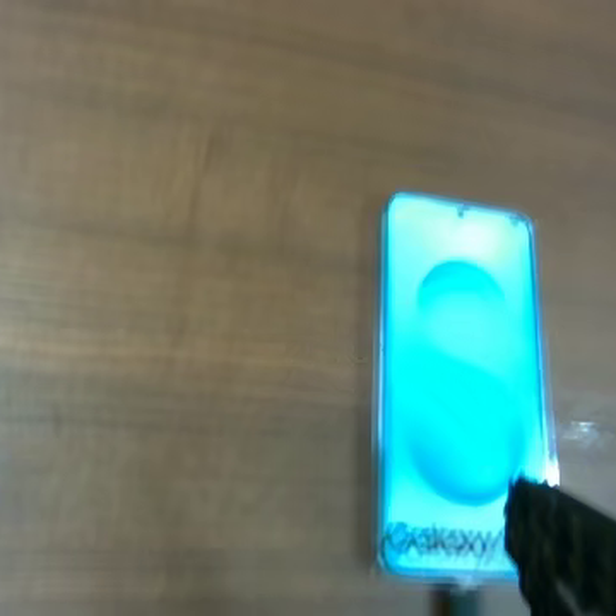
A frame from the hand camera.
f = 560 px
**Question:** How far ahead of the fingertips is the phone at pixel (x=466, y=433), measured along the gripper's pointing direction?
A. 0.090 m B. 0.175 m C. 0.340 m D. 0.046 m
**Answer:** A.

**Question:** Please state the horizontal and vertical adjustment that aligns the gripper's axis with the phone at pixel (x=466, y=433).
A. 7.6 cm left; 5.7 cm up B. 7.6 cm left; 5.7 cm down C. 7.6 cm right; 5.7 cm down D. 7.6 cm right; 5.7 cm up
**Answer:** C.

